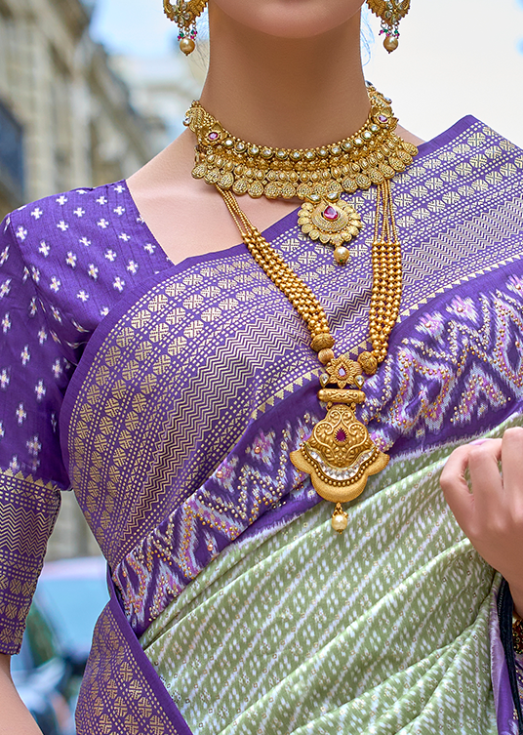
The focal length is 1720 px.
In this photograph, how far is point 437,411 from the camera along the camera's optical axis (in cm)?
169

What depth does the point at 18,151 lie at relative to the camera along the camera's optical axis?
1937cm

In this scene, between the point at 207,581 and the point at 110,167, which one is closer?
the point at 207,581

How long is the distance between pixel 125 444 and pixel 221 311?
161mm

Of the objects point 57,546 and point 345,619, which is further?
point 57,546

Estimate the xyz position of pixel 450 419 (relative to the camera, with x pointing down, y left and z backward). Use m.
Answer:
(0.05, -0.19, -1.69)

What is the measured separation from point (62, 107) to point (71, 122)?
339 mm

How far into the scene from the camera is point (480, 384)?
5.59 ft

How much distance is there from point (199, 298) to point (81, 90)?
31766mm

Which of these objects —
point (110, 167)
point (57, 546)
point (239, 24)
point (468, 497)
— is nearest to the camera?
point (468, 497)

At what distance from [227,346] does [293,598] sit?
254 mm

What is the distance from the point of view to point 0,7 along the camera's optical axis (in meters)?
26.3

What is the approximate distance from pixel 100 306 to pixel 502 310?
0.40m

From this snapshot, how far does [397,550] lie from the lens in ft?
5.42

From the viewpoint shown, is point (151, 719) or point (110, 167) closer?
point (151, 719)

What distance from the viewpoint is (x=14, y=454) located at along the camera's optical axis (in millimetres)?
1719

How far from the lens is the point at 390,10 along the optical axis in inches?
78.0

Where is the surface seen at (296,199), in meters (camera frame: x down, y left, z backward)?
(-0.18, -0.04, -1.87)

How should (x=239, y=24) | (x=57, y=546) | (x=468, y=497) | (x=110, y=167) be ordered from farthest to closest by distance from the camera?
(x=110, y=167)
(x=57, y=546)
(x=239, y=24)
(x=468, y=497)

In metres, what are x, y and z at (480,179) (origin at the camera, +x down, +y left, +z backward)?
(-0.21, -0.24, -1.90)

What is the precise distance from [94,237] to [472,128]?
18.7 inches

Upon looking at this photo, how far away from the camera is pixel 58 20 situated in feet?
98.3

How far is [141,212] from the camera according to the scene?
1.82 meters
